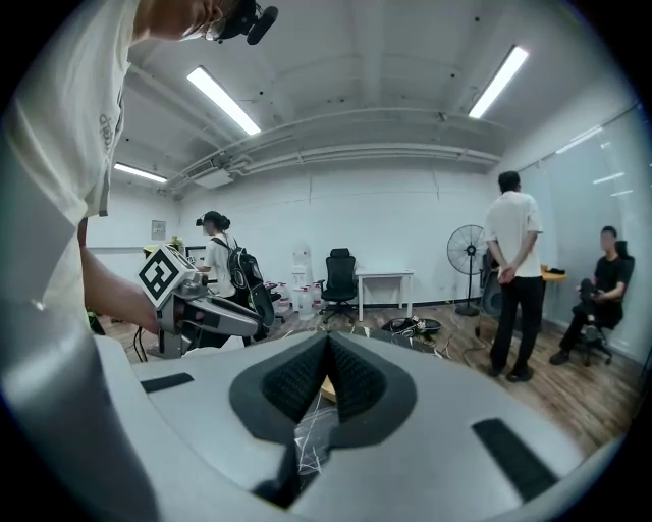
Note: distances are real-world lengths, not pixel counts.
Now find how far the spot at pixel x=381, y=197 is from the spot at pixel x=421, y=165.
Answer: The distance is about 109 centimetres.
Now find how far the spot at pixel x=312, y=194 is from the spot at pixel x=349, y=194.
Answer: The distance is about 72 centimetres.
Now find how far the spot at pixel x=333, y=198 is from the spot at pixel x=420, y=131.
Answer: The distance is about 222 centimetres.
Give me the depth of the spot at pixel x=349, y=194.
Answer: Maybe 270 centimetres.
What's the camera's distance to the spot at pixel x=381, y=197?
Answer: About 260 centimetres.
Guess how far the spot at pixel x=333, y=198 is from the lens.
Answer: The spot at pixel x=333, y=198 sits about 276 centimetres away.
